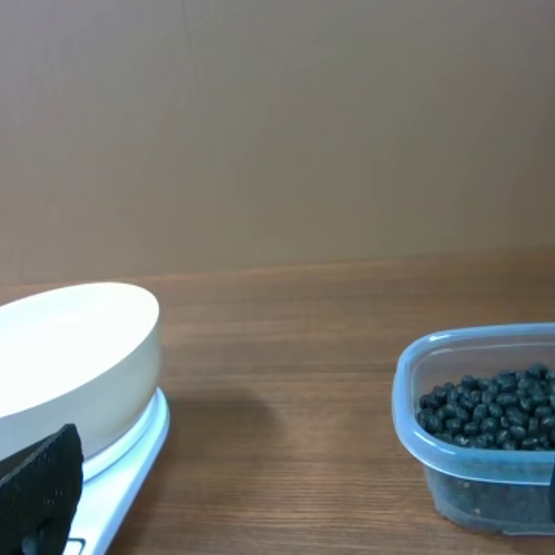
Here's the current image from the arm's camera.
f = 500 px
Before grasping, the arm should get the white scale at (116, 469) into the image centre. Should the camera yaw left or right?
left
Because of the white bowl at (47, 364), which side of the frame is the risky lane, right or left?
left
